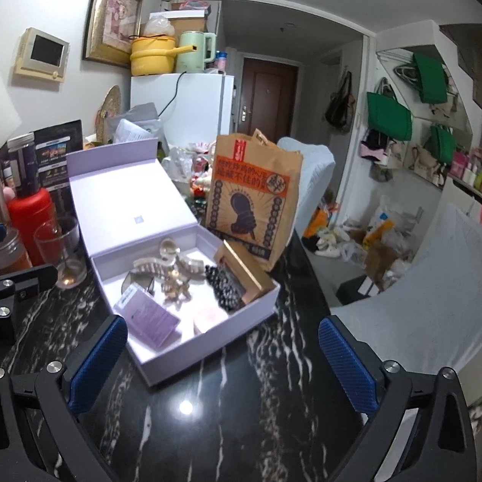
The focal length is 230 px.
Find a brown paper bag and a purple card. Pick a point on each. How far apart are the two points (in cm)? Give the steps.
Brown paper bag: pixel (252, 201), depth ~ 40.4 cm
Purple card: pixel (146, 317), depth ~ 29.5 cm
Gap across the image ~ 23.4 cm
Depth gap = 40.4 - 29.5 = 10.9 cm
Total distance = sqrt(gap across the image**2 + depth gap**2) = sqrt(23.4**2 + 10.9**2) = 25.8 cm
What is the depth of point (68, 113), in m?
0.601
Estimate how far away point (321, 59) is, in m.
2.049
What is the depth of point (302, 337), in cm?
32.5
